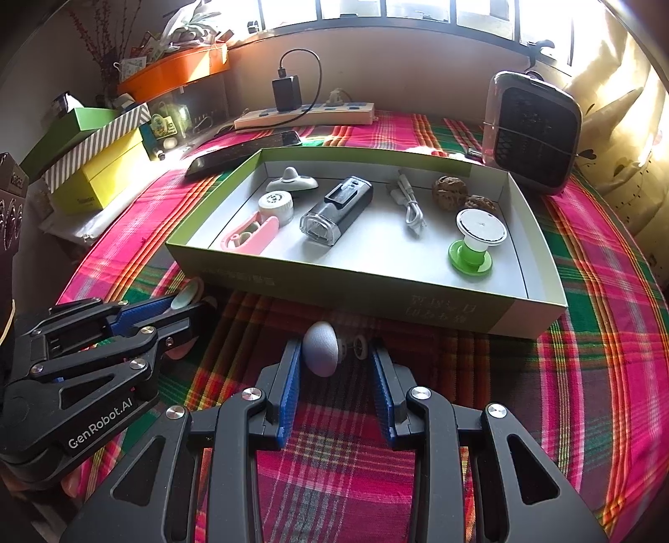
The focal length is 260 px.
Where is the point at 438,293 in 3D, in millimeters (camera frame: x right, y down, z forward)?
(46, 6, 106)

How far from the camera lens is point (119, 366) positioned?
66 mm

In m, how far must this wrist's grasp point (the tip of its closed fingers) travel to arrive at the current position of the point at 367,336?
0.02

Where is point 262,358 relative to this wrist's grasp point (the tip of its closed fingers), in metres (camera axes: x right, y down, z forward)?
(-0.038, 0.005, 0.000)

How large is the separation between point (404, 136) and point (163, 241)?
1.093 ft

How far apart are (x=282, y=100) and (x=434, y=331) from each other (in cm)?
44.1

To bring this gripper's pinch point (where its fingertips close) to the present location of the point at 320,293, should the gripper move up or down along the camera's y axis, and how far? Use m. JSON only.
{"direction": "up", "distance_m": 0.030}

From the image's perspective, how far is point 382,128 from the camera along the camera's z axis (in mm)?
347

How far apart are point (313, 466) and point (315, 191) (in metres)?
0.21

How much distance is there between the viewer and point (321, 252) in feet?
0.57

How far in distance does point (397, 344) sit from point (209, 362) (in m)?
0.10

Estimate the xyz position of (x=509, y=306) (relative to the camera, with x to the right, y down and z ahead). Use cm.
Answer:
(8.3, 1.3, 10.0)

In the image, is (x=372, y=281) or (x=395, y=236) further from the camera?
(x=395, y=236)

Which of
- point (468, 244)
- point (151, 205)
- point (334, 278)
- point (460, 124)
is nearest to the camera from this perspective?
point (334, 278)

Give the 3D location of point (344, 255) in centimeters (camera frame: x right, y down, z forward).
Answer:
(0.8, -1.6, 16.9)

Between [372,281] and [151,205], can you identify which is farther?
[151,205]

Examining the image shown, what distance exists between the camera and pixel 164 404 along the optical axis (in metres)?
0.11

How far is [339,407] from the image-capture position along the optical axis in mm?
110

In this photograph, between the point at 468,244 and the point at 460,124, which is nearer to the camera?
the point at 468,244

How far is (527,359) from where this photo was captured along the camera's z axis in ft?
0.36

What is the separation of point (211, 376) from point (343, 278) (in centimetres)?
8.9

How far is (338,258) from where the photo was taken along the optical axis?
16.8 centimetres

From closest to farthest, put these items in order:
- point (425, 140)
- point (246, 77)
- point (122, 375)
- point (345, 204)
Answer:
point (122, 375) < point (345, 204) < point (425, 140) < point (246, 77)

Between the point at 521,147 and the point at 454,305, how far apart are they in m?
0.23

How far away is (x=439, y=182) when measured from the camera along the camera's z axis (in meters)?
0.18

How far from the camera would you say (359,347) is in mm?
121

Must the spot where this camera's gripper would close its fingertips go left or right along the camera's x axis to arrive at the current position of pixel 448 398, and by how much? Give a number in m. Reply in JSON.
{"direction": "right", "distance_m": 0.055}
